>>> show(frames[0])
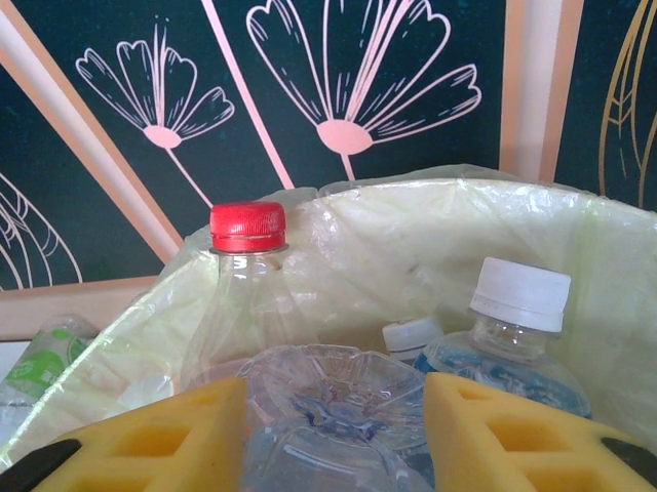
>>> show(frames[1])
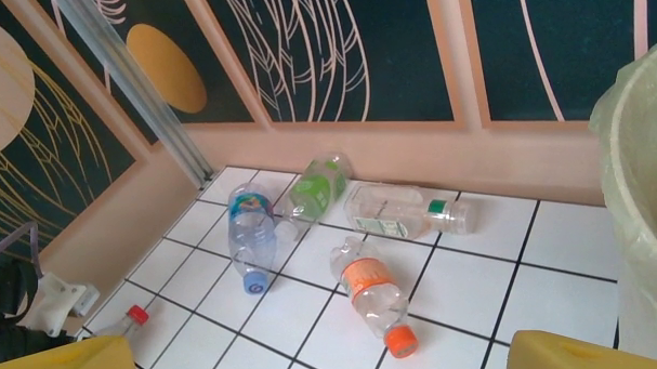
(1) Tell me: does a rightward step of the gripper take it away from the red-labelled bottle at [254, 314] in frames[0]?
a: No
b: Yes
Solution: b
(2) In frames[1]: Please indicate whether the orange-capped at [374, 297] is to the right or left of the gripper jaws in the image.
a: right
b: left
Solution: a
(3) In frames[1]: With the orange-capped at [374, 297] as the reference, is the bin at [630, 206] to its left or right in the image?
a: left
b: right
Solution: b
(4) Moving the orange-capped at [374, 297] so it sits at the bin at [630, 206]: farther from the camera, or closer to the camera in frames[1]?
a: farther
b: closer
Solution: b
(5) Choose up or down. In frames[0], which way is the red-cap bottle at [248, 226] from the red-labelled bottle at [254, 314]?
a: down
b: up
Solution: b
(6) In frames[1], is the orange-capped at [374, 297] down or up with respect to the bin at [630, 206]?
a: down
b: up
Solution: a
